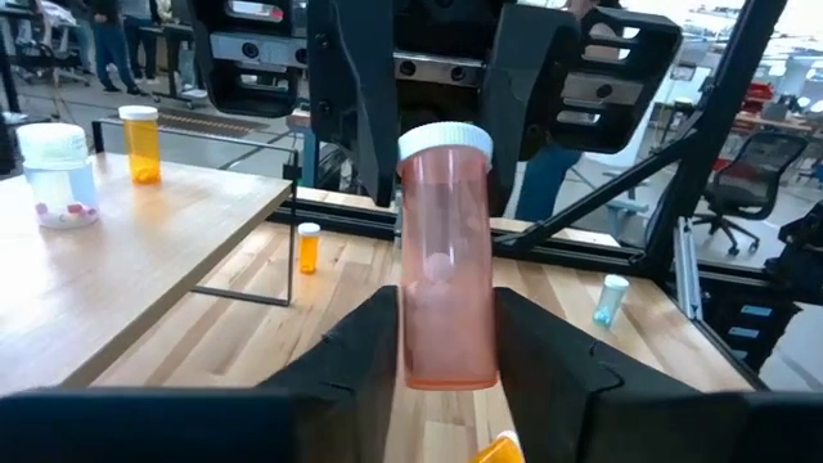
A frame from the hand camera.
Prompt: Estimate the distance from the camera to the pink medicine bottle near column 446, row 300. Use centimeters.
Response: 10.1 centimetres.

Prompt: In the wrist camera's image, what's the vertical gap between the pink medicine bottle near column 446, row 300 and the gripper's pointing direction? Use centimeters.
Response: Up by 0.6 centimetres.

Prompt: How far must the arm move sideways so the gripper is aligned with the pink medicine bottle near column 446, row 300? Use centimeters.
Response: Left by 0.2 centimetres.

